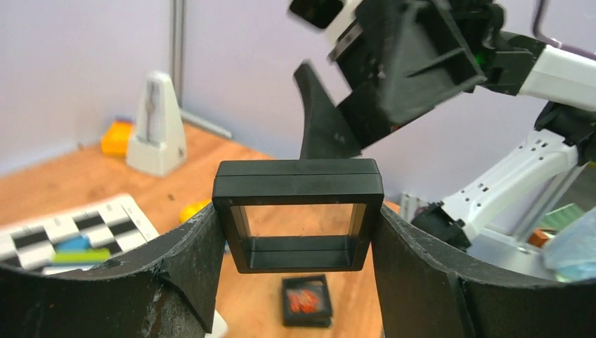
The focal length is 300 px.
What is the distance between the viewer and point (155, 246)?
0.088 metres

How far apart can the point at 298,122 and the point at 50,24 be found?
55.3 centimetres

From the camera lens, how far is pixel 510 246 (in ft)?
2.372

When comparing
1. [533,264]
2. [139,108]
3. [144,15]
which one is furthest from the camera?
[144,15]

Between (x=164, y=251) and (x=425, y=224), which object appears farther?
(x=425, y=224)

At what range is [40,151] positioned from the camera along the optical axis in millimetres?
616

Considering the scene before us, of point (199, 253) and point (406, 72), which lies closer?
point (199, 253)

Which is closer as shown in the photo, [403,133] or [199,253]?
[199,253]

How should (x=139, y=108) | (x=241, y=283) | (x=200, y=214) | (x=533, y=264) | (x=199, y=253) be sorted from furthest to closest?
(x=533, y=264) > (x=139, y=108) > (x=241, y=283) > (x=200, y=214) > (x=199, y=253)

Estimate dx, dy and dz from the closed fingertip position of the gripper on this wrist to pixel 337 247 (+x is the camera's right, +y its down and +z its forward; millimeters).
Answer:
(20, 24, 17)

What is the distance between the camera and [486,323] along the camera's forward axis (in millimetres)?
56

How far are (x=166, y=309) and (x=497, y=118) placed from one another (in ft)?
2.580

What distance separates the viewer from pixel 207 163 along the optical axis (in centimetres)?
73.7

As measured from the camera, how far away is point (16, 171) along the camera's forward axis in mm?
563

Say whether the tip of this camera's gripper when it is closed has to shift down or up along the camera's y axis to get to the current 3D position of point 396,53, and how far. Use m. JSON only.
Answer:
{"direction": "up", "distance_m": 0.087}

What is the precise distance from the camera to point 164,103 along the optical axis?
0.602 meters

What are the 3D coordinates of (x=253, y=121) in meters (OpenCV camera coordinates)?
(-0.146, -0.147, 0.886)

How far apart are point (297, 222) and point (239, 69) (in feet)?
1.549

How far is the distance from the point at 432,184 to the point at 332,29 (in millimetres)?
626

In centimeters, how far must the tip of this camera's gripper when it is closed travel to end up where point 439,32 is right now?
14.7

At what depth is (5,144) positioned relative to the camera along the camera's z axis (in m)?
0.558

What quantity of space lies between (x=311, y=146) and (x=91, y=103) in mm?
674

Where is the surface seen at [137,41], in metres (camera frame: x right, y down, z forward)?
(-0.413, -0.323, 0.748)

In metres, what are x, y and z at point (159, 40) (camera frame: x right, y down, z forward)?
(-0.388, -0.353, 0.808)

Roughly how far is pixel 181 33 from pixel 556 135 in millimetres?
881

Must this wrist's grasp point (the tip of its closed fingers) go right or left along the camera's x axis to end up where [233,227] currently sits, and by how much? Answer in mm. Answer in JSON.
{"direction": "left", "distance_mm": 29}

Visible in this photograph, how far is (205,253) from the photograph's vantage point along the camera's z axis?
0.103 meters
